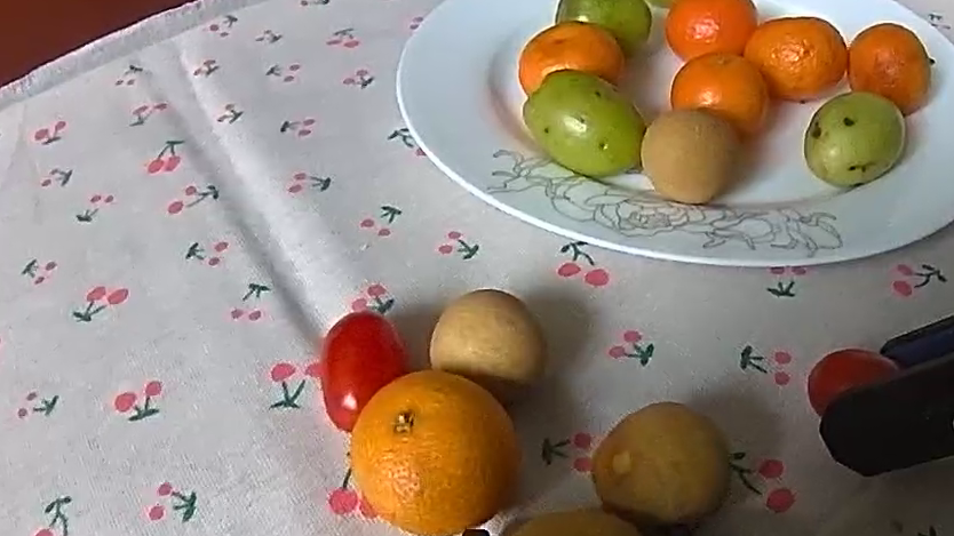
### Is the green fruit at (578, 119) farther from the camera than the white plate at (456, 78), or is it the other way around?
The white plate

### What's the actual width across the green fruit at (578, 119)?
3.5 centimeters

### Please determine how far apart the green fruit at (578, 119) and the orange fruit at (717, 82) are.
4.7 centimeters

